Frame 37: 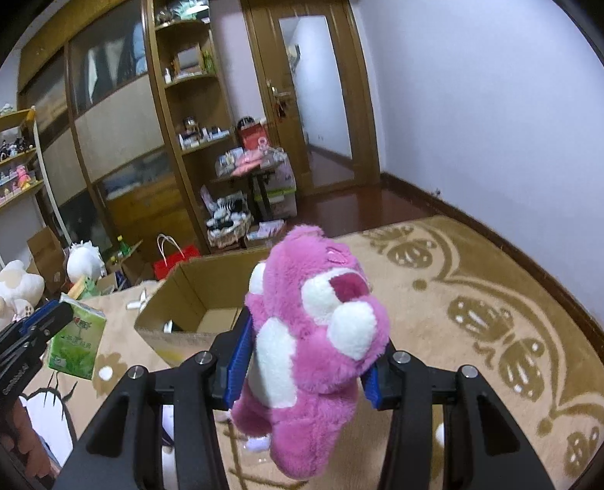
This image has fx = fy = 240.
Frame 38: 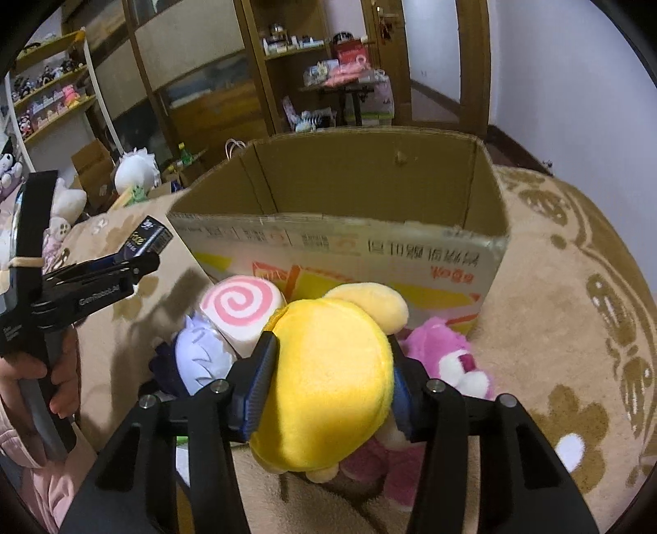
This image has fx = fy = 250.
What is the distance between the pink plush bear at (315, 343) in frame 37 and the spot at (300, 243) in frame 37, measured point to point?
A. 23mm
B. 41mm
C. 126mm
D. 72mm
B
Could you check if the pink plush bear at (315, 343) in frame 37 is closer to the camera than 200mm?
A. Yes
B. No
A
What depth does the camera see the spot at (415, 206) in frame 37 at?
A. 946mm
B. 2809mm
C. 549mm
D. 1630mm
D
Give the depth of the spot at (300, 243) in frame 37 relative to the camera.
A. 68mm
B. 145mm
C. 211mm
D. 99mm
D
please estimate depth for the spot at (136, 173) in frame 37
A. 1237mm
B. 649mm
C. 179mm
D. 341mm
A
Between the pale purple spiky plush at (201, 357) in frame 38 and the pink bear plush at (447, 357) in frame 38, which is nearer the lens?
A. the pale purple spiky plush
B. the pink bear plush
B
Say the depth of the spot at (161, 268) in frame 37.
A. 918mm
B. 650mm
A
